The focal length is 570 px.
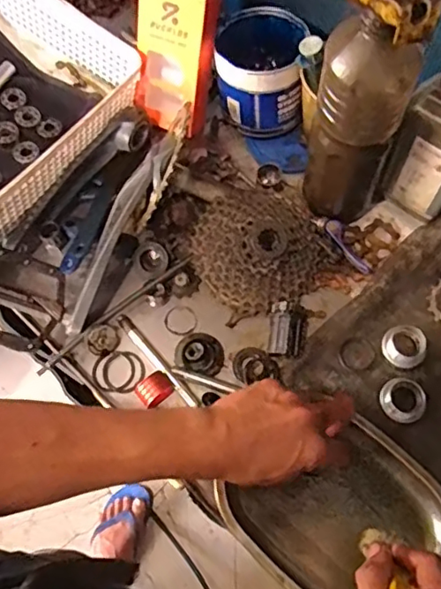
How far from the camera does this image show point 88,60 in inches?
27.05

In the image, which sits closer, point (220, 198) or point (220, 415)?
point (220, 415)

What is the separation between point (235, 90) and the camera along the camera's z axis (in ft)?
2.01

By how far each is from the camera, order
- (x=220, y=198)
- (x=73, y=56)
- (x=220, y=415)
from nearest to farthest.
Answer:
(x=220, y=415) → (x=220, y=198) → (x=73, y=56)

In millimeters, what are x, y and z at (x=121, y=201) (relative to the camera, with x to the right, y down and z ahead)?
(-98, -92, 568)

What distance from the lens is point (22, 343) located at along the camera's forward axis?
536mm

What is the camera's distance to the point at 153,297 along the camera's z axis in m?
0.60

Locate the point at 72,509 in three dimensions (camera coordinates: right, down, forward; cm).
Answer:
(-34.0, 49.6, 132.0)

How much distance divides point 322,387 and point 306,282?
11.0 centimetres

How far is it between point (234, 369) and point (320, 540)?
0.18 metres

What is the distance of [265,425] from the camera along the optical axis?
455 mm

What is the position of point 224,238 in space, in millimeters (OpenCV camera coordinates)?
(4, -56, 575)

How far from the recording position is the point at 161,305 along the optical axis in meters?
0.60

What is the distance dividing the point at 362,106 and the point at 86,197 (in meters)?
0.34

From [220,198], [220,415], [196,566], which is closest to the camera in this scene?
[220,415]

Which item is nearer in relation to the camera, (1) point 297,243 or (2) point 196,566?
(1) point 297,243

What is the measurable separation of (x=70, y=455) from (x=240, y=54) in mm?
478

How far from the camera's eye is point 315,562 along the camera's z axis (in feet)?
1.70

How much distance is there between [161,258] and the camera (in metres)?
0.60

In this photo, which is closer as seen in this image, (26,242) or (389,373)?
(389,373)

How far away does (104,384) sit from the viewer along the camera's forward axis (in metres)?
0.58

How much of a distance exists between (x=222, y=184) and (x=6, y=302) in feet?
0.83

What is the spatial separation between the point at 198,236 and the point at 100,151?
152mm
